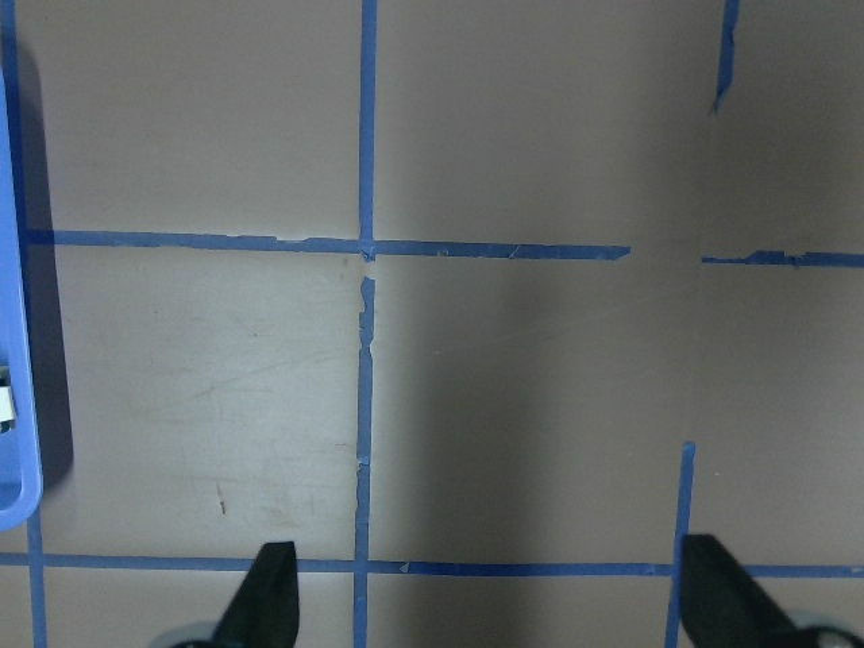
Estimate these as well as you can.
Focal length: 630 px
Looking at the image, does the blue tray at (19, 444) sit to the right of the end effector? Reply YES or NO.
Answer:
NO
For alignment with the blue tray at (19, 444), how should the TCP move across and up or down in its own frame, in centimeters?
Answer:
left: 29.4; down: 5.1
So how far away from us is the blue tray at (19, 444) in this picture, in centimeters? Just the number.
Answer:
41.9
